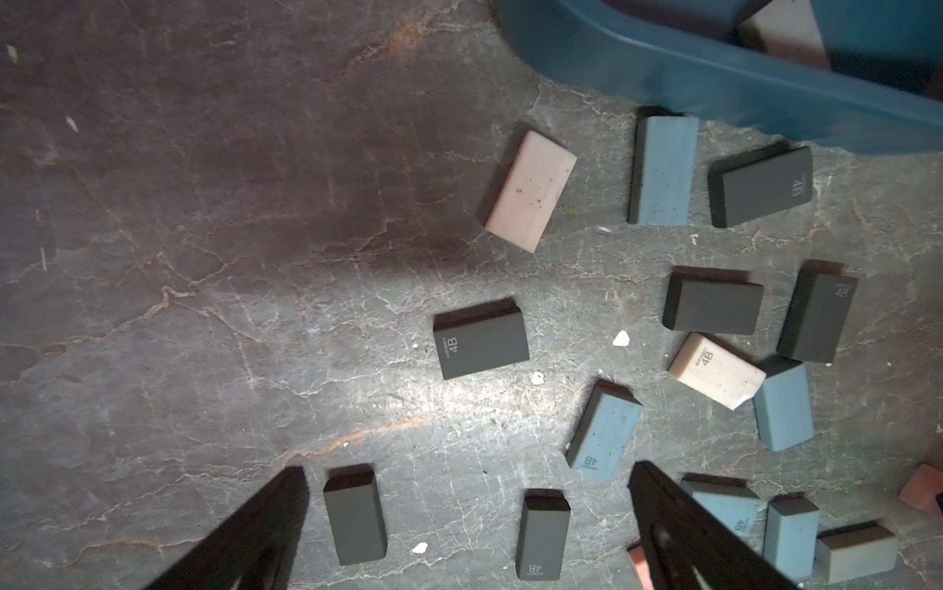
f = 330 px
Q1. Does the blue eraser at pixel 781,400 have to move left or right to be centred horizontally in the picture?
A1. left

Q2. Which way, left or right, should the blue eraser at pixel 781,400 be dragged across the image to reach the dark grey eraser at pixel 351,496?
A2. left

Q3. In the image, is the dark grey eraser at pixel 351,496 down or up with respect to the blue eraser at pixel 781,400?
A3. down

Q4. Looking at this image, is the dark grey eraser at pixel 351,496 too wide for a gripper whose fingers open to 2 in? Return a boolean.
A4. False

